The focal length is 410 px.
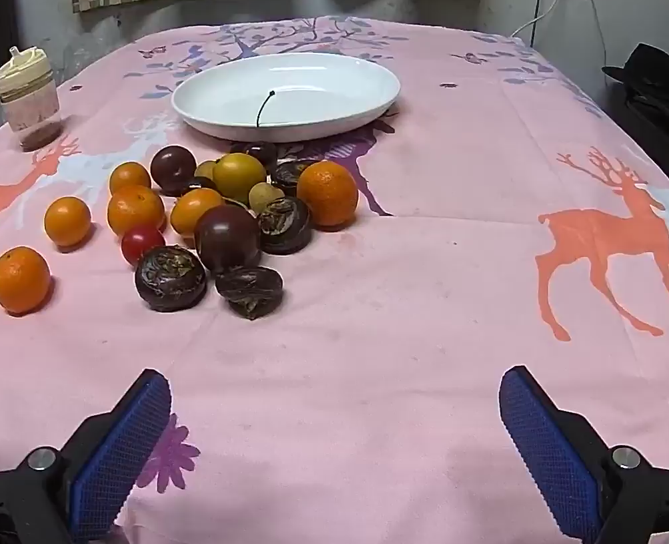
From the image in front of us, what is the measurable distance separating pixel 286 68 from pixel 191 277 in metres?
0.401

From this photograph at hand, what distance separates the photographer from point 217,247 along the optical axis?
0.752 feet

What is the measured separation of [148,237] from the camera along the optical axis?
0.796 ft

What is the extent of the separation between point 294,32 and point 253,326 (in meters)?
0.725

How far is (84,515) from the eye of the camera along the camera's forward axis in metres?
0.057

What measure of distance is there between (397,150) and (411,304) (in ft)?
0.637

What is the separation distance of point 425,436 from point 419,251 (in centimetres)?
12.9

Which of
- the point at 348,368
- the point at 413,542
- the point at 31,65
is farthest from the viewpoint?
the point at 31,65

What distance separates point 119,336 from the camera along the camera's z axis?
8.02 inches

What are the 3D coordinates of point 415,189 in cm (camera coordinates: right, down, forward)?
(6.4, -6.5, 31.8)

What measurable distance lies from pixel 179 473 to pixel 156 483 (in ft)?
0.037

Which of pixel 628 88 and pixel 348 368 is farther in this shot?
pixel 628 88

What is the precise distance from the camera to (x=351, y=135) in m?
0.387

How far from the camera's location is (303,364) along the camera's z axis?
0.625ft

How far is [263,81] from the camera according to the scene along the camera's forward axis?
49.3cm

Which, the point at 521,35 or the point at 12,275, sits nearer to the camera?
the point at 12,275

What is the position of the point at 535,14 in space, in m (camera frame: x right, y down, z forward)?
(0.671, -0.848, 1.047)

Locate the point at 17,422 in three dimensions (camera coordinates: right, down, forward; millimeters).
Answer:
(-160, 78, 152)

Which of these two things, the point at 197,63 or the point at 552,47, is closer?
the point at 197,63

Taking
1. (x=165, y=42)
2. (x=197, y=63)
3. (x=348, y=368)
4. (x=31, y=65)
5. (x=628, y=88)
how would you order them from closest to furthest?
1. (x=348, y=368)
2. (x=31, y=65)
3. (x=197, y=63)
4. (x=165, y=42)
5. (x=628, y=88)

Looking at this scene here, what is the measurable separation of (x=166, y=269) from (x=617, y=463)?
0.224 meters

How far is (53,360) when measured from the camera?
18.3 centimetres

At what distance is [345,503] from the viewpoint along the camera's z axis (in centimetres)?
13.8
